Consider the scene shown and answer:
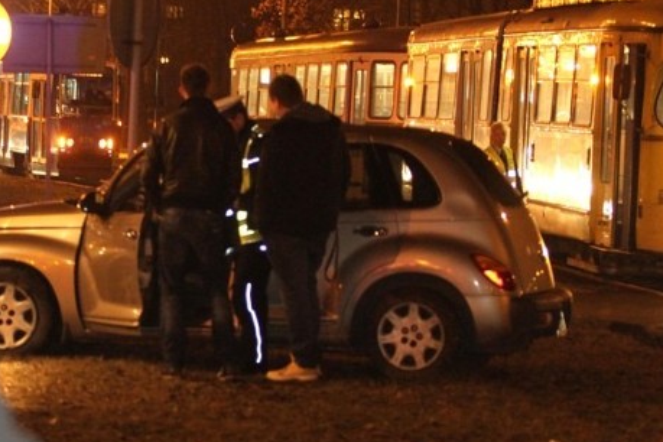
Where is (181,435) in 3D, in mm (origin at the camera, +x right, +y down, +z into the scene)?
(-789, 1127, 10980)

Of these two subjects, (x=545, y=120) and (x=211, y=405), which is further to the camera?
(x=545, y=120)

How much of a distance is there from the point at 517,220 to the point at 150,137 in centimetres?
238

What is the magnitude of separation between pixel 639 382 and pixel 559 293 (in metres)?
0.99

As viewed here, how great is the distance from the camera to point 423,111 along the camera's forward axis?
31094 millimetres

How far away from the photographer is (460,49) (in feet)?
95.5

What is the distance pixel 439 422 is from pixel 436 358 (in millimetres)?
1471

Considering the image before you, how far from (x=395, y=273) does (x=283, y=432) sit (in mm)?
2156

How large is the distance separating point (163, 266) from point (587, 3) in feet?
42.0

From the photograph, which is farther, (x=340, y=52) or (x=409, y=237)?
(x=340, y=52)

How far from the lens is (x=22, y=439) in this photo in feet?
9.22

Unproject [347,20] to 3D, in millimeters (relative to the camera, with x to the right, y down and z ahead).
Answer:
(505, -6404, 67352)

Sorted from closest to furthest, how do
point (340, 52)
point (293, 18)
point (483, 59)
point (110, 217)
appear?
point (110, 217) → point (483, 59) → point (340, 52) → point (293, 18)

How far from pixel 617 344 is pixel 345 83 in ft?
58.9

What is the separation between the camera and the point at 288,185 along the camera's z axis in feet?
40.7

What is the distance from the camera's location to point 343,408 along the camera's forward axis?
12.1 meters

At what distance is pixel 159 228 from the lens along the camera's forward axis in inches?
499

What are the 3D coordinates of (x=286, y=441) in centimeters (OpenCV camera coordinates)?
(-23, 115, 1089)

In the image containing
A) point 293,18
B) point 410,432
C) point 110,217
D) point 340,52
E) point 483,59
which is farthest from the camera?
point 293,18

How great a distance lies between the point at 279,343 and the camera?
45.7ft

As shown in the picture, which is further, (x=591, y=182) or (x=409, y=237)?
(x=591, y=182)

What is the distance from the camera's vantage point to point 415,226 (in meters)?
13.1

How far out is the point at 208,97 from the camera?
12.9 m
